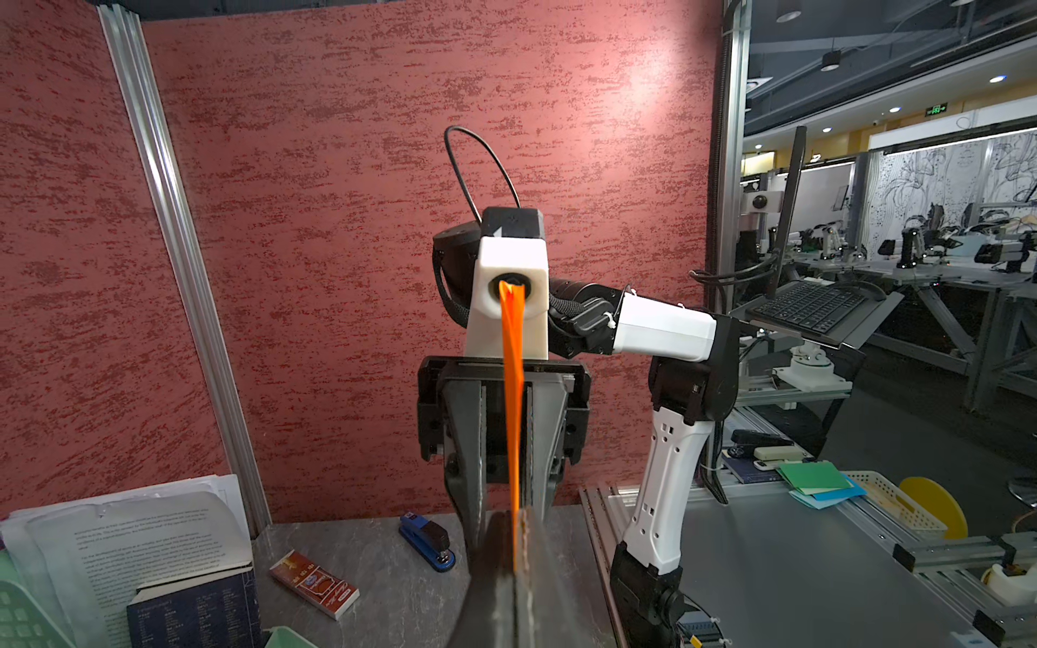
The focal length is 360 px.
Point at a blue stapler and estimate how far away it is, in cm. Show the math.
Pixel: (426, 536)
Endpoints: (405, 513), (454, 564)
Apparent span = sqrt((454 - 405)^2 + (564 - 513)^2) = 71 px
Physical span: about 14.2 cm
Depth = focal length * physical span / apparent span = 360 * 14.2 / 71 = 72.0 cm
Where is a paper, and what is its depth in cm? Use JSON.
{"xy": [116, 545], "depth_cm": 45.7}
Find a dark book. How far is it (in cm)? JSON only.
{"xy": [203, 611], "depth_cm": 46.3}
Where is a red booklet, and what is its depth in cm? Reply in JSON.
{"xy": [322, 588], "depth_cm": 64.4}
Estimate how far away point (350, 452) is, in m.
0.81
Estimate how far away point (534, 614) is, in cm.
6.4
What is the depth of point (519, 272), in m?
0.16
